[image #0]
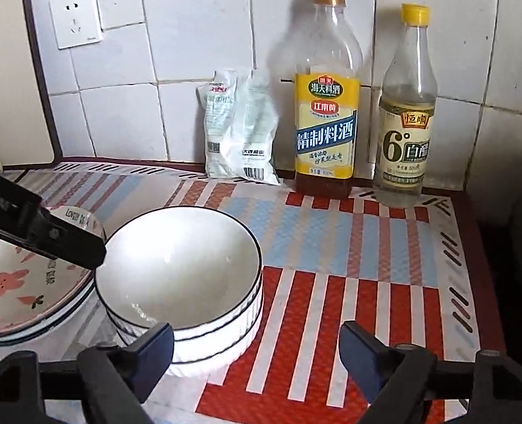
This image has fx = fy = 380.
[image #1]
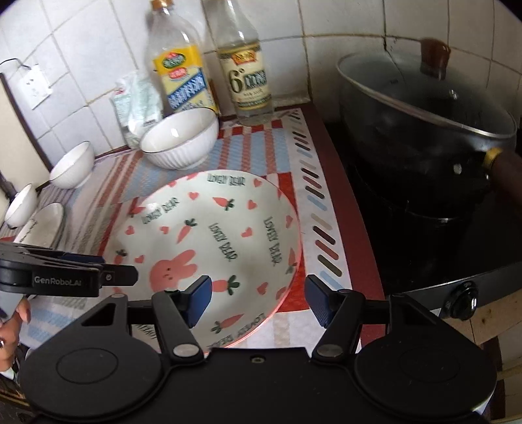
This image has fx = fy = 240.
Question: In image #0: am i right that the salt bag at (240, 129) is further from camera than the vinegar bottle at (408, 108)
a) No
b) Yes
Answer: b

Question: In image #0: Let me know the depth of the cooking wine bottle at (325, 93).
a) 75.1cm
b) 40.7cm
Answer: b

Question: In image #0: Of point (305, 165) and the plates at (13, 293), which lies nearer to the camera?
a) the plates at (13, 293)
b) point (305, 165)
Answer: a

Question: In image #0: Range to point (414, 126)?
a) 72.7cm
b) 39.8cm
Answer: b

